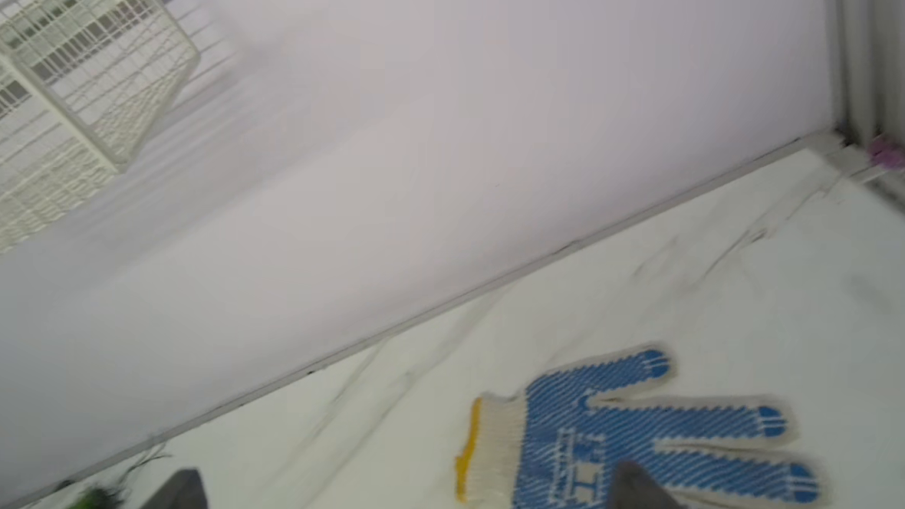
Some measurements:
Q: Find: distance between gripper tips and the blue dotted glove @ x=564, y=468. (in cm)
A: Around 31.4 centimetres
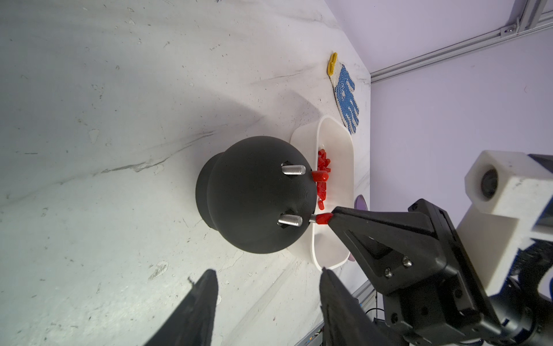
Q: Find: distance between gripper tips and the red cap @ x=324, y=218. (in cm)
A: Around 10.0 centimetres
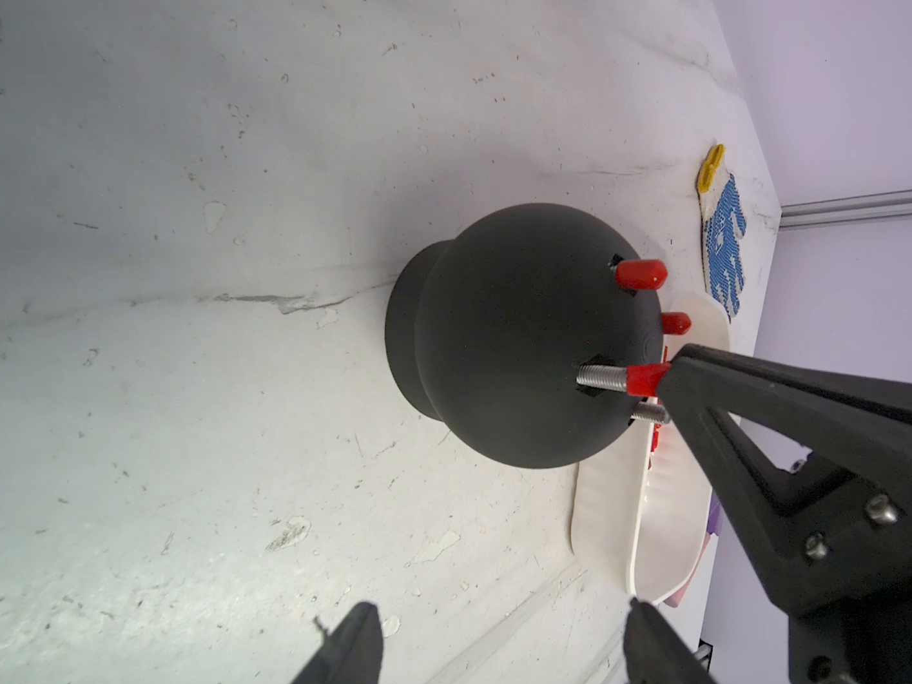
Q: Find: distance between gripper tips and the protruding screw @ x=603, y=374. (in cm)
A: Around 8.9 centimetres
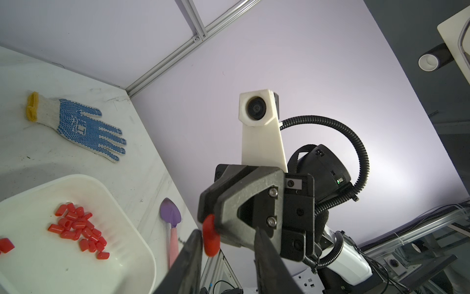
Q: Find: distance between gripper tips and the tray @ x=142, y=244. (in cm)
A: Around 33.8 centimetres
